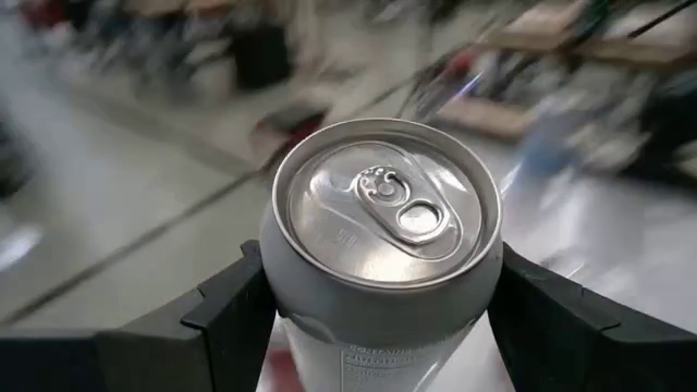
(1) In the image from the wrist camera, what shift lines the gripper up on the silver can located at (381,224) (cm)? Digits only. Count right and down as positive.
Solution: [-0.3, -2.2]
